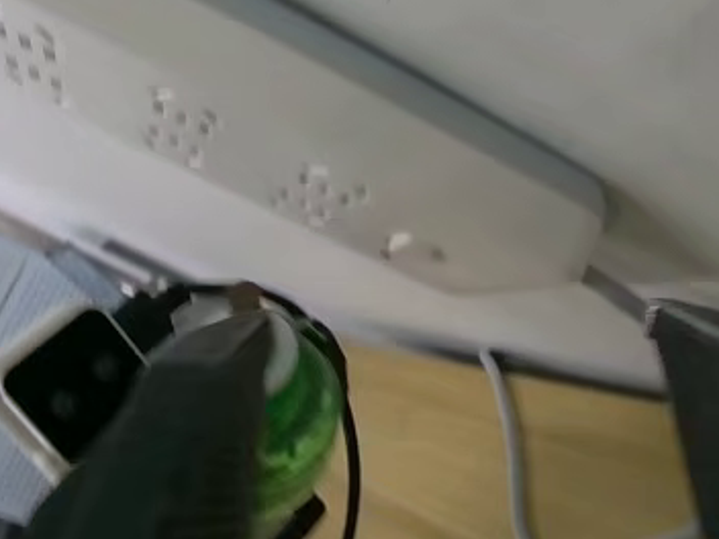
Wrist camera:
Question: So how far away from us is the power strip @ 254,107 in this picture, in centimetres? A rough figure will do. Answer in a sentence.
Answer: The power strip @ 254,107 appears at a camera distance of 18 cm.

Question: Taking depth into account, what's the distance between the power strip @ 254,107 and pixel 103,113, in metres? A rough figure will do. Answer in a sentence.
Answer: Going straight from the power strip @ 254,107 to pixel 103,113 covers 0.06 m.

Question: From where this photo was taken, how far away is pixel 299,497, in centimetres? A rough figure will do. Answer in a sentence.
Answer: From where the picture was taken, pixel 299,497 is about 18 cm away.

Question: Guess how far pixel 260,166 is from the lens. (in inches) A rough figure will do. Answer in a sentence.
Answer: Looking through the camera, pixel 260,166 is about 8 in away.

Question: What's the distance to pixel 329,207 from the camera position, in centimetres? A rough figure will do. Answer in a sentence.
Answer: Along the camera's viewing axis, pixel 329,207 is 22 cm out.

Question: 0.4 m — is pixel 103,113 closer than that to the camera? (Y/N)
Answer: Y

